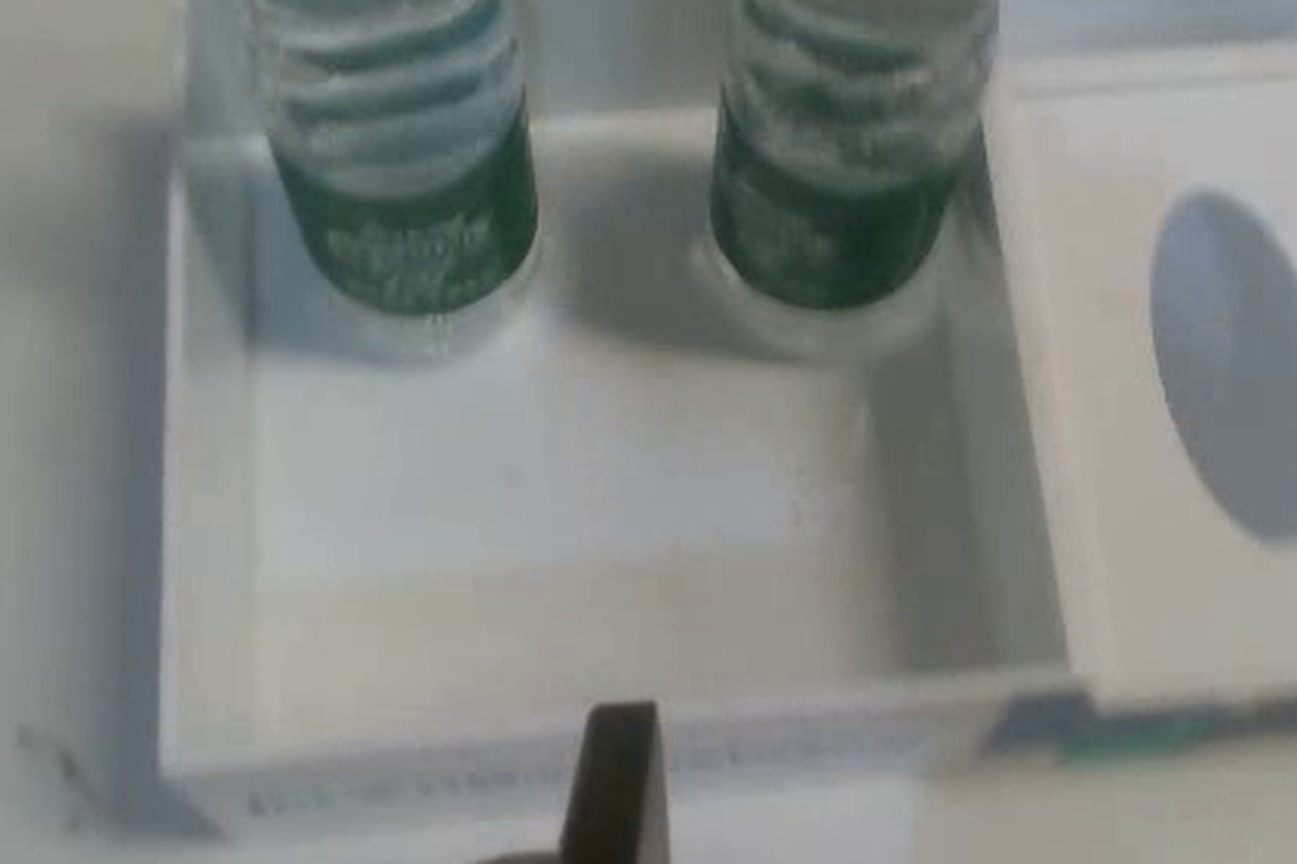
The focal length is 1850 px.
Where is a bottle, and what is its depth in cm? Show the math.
Pixel: (376, 4)
Edges: (255, 77), (514, 25)
Apparent span = √((514 - 255)² + (77 - 25)²) = 264 px
Physical span ≈ 5.6 cm
Distance from the camera = focal length · physical span / apparent span = 1850 · 5.6 / 264 = 39.2 cm
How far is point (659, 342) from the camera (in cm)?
50.7
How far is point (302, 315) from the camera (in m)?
0.504
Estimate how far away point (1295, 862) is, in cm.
46.8
